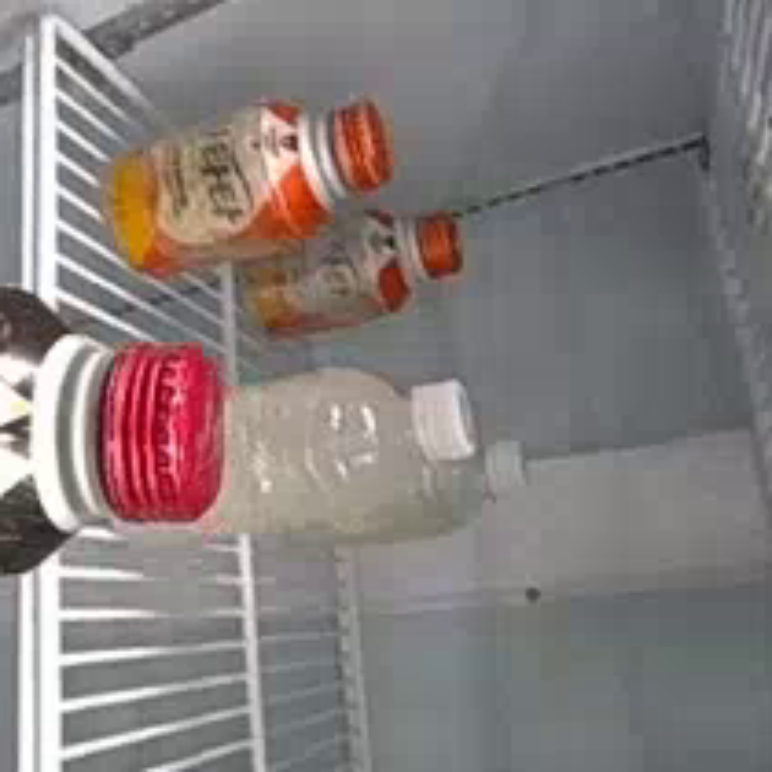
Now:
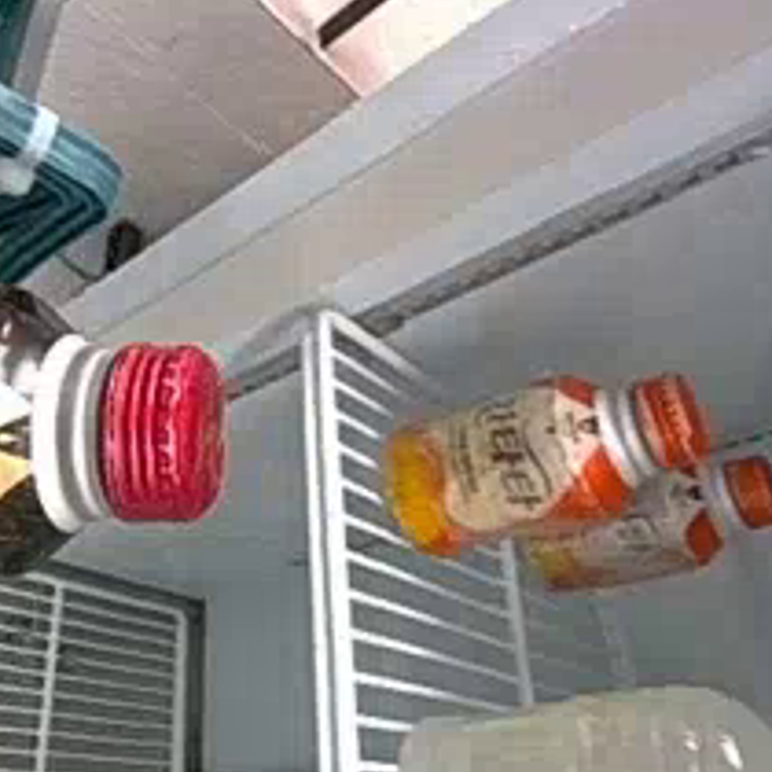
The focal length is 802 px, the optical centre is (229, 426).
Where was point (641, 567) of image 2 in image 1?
[343, 313]
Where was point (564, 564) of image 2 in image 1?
[278, 308]
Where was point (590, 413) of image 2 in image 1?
[291, 130]
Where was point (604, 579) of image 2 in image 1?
[312, 323]
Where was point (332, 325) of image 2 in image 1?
[57, 32]
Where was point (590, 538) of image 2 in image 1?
[300, 283]
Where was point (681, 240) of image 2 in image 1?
out of view
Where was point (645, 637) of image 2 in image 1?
hidden
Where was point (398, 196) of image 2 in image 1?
out of view
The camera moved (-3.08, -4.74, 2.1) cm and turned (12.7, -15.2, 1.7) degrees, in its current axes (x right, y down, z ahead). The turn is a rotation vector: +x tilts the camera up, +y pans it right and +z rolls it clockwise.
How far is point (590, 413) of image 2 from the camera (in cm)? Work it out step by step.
Match in image 1: (291, 130)
Lens distortion: small
Without the rotation = (291, 130) rotated by (-12.7, 15.2, -1.7) degrees = (499, 305)
Disparity in y = 305 - 413 = -108 px
Pixels from centre = 305 - 426 = -121 px
Depth = (focal length × move down - pixels from centre × move ahead) / disparity = (802 × (-4.74) - (-121) × 2.1) / (-108) = (-3801.48 - (-254.1)) / (-108) = -3547.38 / (-108) = 32.8 cm
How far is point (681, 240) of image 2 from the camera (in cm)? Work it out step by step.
Match in image 1: out of view, so can't triangulate
Depth ≈ 36.5 cm
